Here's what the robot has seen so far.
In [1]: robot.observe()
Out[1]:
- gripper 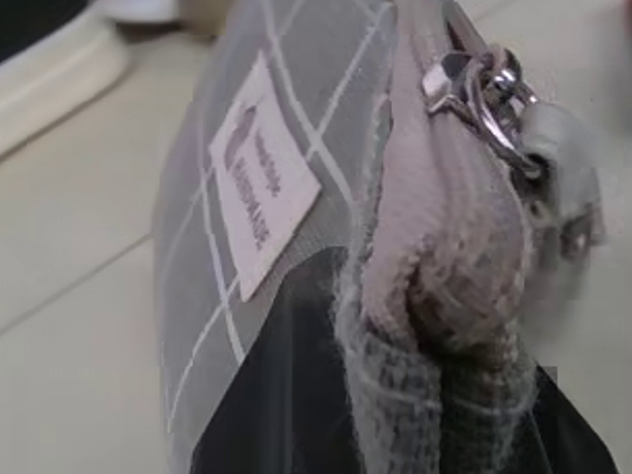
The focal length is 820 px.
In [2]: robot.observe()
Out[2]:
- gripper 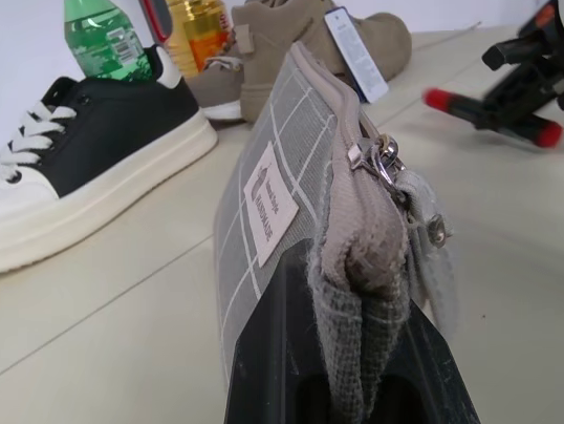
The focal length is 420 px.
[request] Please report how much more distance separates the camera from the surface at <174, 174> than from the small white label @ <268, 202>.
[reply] About 25.7 centimeters.
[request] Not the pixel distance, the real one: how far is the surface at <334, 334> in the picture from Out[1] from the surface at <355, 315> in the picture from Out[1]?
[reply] My estimate is 1.4 centimeters.
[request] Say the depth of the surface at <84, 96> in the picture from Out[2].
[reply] It's roughly 34.7 centimeters from the lens.
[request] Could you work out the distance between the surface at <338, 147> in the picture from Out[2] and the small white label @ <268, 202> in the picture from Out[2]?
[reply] About 5.5 centimeters, straight-line.
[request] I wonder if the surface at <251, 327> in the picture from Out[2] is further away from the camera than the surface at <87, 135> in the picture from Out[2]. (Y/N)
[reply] N
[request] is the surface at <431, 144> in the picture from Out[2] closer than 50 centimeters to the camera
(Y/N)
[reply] Y
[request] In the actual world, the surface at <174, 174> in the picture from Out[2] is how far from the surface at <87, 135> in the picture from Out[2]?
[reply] It comes to 8.7 centimeters.
